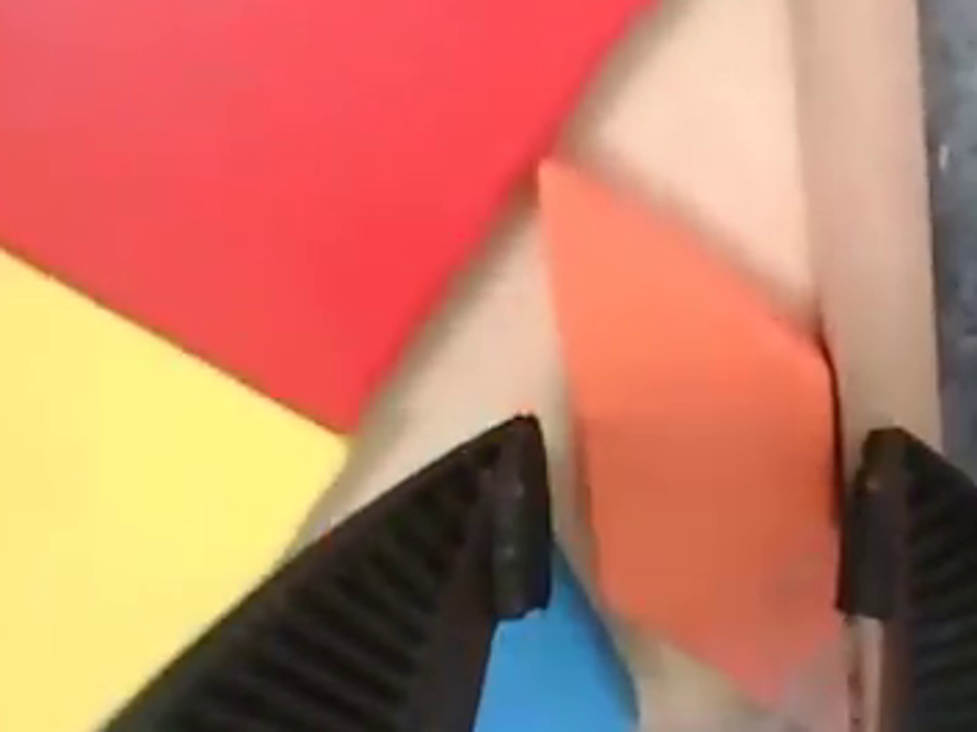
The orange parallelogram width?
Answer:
around 1.1 inches
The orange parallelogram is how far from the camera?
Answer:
around 5.2 inches
